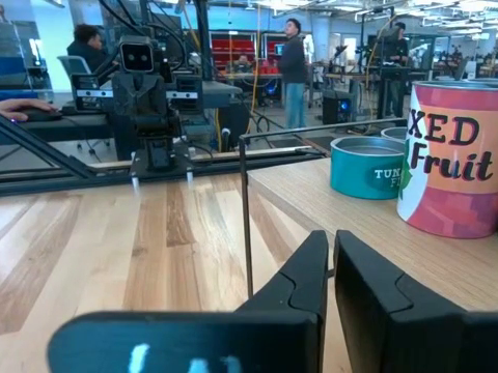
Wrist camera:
Work out where to send the fingers, relative to themselves, to reach the cans at [465, 155]. No need to be exact. Say it as you would aloud.
Eight centimetres right / one centimetre up / seven centimetres forward.
